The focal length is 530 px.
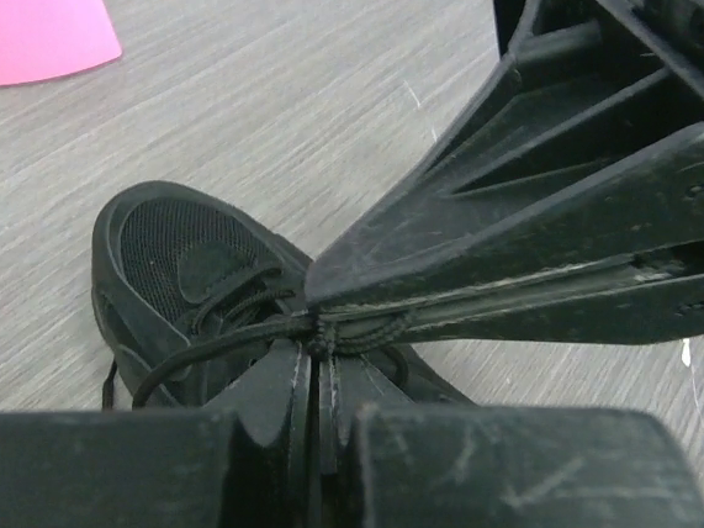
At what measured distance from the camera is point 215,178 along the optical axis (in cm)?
32.4

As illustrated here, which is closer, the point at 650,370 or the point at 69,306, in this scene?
the point at 69,306

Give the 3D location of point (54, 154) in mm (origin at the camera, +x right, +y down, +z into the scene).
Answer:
(-182, -67, 315)

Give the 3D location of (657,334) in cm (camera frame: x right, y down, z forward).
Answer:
(6.3, 1.5, 11.3)

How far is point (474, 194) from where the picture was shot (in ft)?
0.375

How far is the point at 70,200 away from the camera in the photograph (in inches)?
11.78

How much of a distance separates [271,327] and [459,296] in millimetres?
47

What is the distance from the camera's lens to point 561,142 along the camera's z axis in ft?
0.352

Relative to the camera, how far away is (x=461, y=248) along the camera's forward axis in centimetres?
9.9

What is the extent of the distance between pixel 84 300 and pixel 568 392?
256 mm

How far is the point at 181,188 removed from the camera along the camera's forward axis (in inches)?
9.66

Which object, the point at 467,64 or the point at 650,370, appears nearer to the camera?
the point at 650,370

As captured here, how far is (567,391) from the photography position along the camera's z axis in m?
0.283

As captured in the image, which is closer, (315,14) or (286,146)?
(286,146)

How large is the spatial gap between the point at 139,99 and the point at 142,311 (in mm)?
202

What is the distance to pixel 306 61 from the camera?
39.7cm

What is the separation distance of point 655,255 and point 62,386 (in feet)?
0.808

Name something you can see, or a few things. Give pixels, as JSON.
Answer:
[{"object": "thin black lace", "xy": [196, 357]}]
